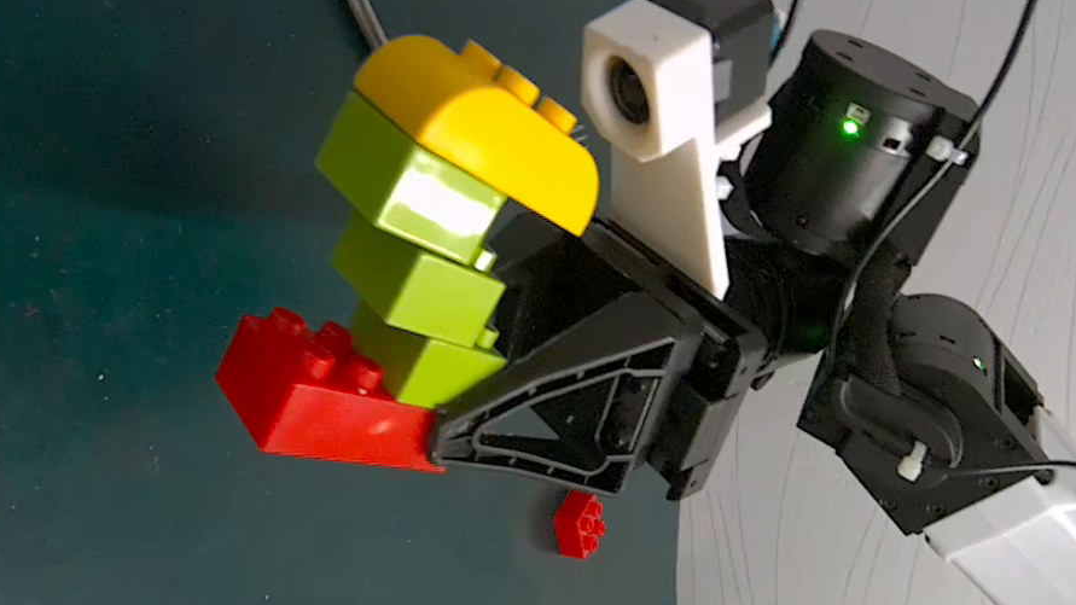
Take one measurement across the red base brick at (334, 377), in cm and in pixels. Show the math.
True size: about 3.4 cm
Edges: (326, 460), (340, 326)
Size in pixels = sqrt((340 - 326)^2 + (460 - 326)^2) = 135 px
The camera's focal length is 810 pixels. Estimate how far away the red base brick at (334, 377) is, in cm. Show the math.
Depth = focal length * true size / size in pixels = 810 * 3.4 / 135 = 20.4 cm
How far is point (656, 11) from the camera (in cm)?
22.1
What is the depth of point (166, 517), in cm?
27.7
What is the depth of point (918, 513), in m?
0.311
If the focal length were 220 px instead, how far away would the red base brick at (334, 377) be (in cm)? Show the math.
Depth = focal length * true size / size in pixels = 220 * 3.4 / 135 = 5.5 cm
